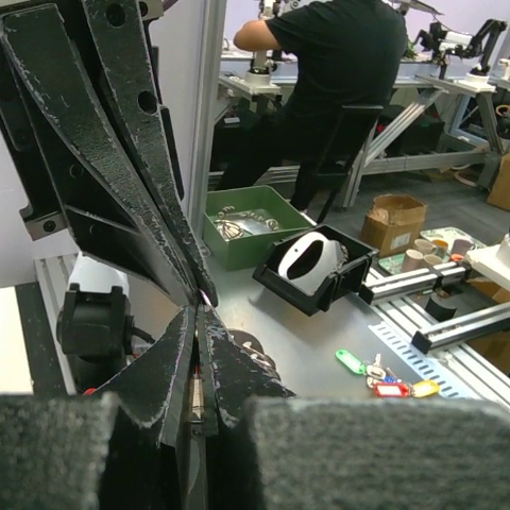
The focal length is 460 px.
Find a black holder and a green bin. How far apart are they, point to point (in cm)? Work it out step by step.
Black holder: pixel (342, 282), depth ≈ 76.3 cm
Green bin: pixel (239, 254), depth ≈ 82.1 cm
Difference across the image ≈ 17.3 cm
Depth difference = 82.1 - 76.3 = 5.8 cm
Straight-line distance = √(difference across the image² + depth difference²) = √(17.3² + 5.8²) = 18.2 cm
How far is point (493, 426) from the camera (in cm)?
3.2
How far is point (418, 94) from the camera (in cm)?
306.0
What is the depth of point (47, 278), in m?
0.770
